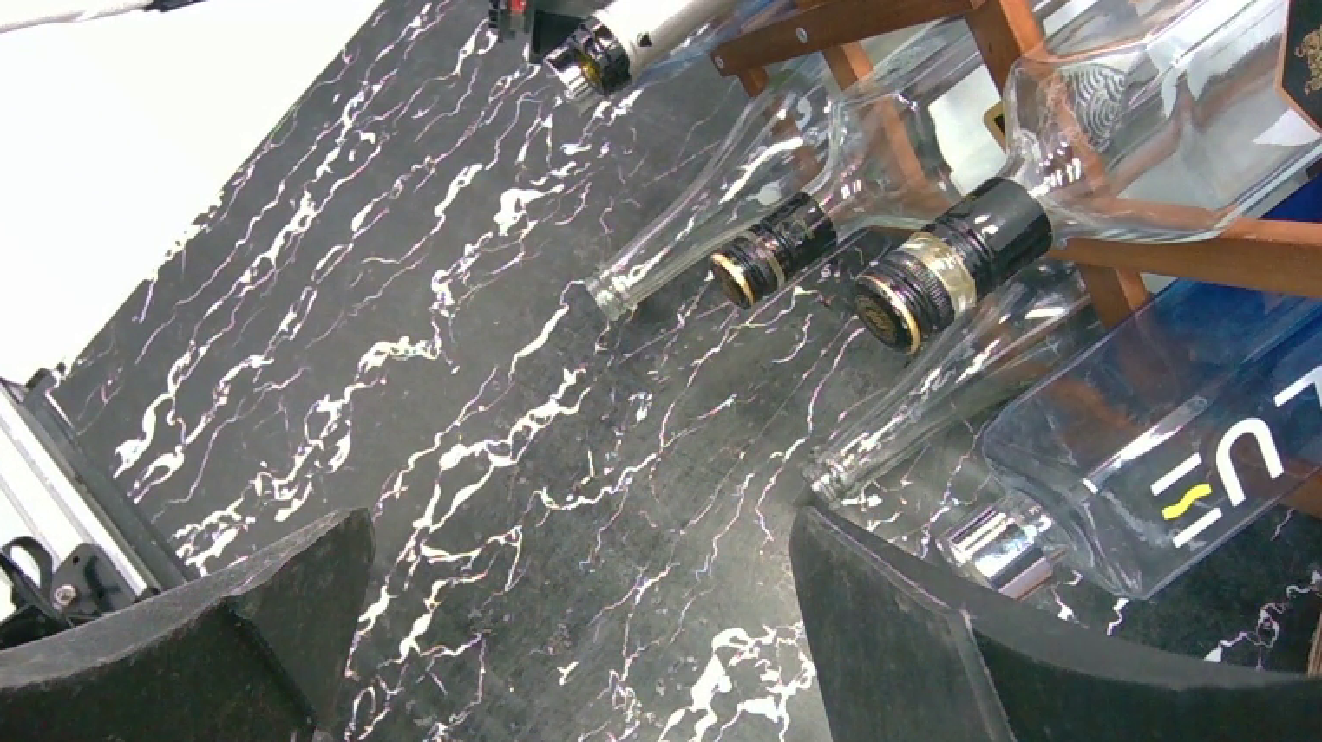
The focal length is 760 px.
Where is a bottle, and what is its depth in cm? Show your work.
Pixel: (1163, 441)
Endpoints: (1080, 359), (1218, 545)
Size in the image = √((1218 - 1080)² + (545 - 359)²) = 232 px
True size ≈ 7.7 cm
Depth = focal length · true size / size in the image = 760 · 7.7 / 232 = 25.2 cm
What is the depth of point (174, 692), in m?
0.079
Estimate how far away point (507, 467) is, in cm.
49.7
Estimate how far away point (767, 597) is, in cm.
42.7
